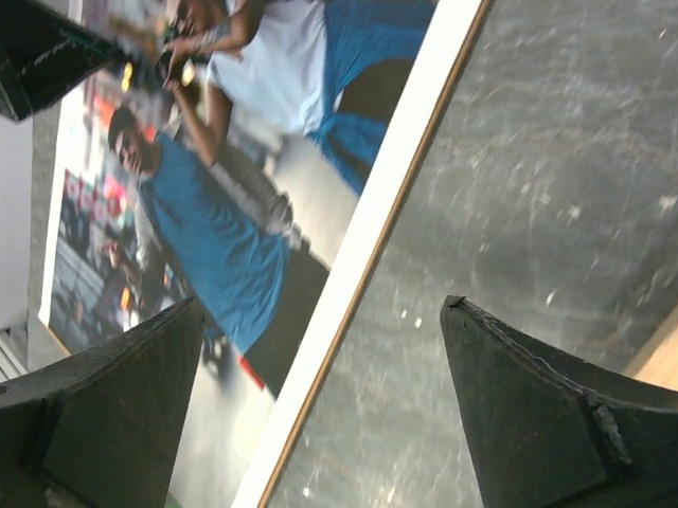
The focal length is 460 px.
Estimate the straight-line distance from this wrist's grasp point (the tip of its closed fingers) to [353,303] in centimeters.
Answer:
7.3

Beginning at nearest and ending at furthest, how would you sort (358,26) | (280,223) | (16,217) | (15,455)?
(15,455) < (358,26) < (280,223) < (16,217)

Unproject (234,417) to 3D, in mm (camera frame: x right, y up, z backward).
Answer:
(-66, -104, -287)

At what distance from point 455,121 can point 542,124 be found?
0.032 m

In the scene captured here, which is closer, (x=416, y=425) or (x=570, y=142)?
(x=570, y=142)

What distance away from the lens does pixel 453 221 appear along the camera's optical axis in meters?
0.187

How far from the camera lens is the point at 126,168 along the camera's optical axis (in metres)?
0.318

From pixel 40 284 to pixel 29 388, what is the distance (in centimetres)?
43.8

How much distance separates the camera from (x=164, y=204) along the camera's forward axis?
0.298m

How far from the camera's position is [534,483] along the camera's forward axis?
0.282 feet

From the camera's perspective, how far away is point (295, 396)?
0.252 m

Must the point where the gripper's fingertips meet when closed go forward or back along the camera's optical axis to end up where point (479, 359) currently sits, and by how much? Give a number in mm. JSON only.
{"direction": "back", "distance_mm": 33}

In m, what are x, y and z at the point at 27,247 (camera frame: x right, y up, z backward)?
(-0.369, 0.008, -0.527)

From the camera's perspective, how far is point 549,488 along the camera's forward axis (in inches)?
3.17

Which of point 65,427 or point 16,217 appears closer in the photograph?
point 65,427

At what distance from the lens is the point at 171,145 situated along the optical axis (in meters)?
0.285

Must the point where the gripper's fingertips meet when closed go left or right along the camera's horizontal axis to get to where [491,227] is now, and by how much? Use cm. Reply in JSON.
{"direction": "right", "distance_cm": 6.5}

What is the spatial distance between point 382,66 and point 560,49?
6.8 centimetres

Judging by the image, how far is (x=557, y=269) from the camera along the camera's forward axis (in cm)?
16.7

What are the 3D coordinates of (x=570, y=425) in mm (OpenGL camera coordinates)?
(37, -27, -73)

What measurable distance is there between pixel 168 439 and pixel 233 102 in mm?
186

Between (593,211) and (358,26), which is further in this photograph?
(358,26)

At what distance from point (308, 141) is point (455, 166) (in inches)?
2.93

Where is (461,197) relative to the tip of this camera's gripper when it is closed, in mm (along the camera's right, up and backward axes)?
(54, 40, -34)

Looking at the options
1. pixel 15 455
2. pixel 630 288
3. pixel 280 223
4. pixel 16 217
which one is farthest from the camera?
pixel 16 217

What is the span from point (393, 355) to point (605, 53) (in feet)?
0.466

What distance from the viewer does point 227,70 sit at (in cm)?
24.7
